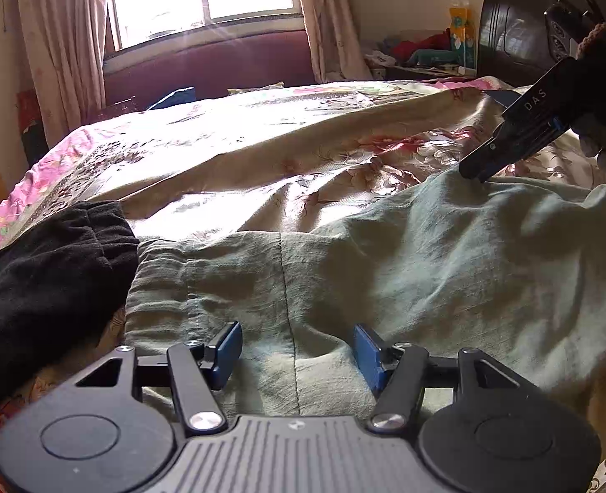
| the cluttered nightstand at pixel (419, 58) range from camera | 1409 mm. |
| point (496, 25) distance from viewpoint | 970 mm. |
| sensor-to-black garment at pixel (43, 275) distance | 180 mm. |
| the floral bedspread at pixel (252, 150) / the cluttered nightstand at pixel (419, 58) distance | 1545 mm. |
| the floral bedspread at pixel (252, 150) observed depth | 392 mm. |
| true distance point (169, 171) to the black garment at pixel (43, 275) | 258 mm. |
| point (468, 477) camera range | 39 mm. |
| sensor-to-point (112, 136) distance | 746 mm. |
